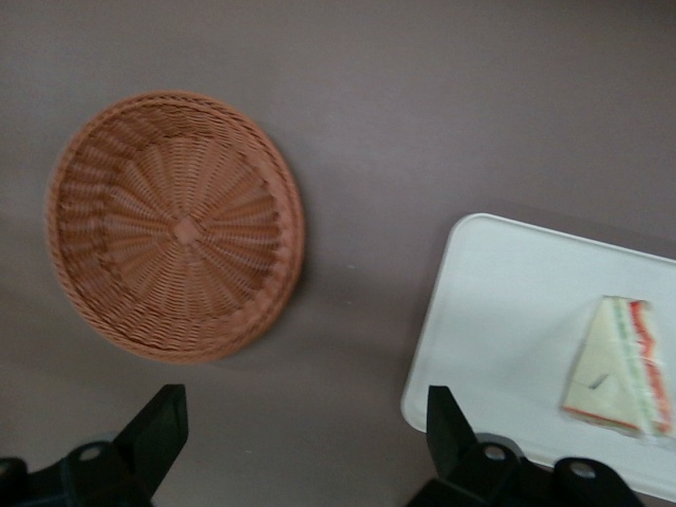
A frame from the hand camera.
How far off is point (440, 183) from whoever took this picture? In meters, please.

Depth: 0.457 m.

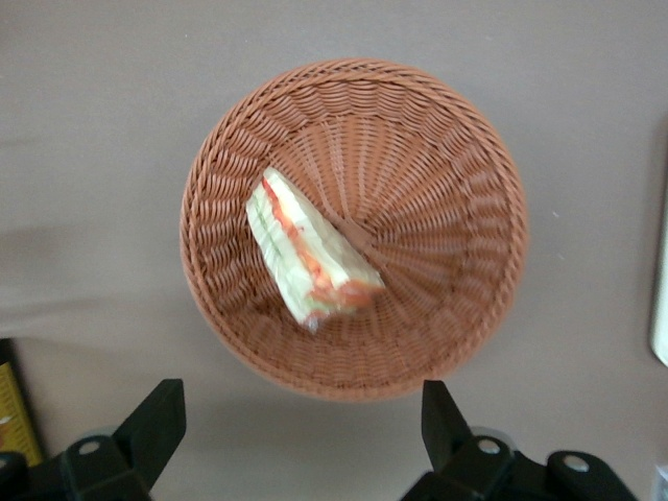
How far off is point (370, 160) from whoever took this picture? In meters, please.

Depth: 0.365 m.

